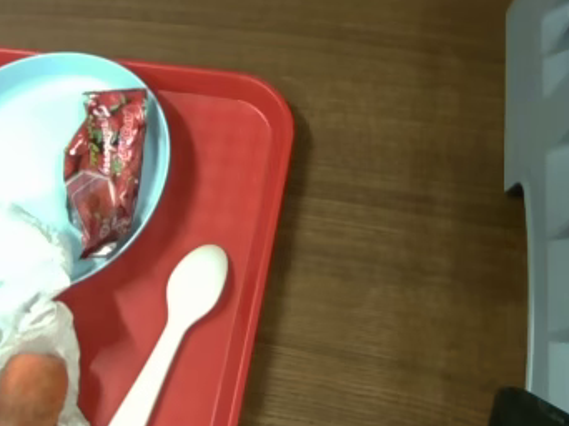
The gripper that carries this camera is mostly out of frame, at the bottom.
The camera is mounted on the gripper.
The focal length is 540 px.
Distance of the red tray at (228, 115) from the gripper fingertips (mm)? roughly 307 mm
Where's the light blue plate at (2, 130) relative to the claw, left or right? left
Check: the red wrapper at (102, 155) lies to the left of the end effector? yes
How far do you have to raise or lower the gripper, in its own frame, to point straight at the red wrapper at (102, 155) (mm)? 44 mm down
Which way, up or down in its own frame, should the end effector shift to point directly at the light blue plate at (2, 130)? down
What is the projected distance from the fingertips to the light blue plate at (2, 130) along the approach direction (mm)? roughly 315 mm
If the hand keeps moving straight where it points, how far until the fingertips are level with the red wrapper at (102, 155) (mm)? roughly 272 mm
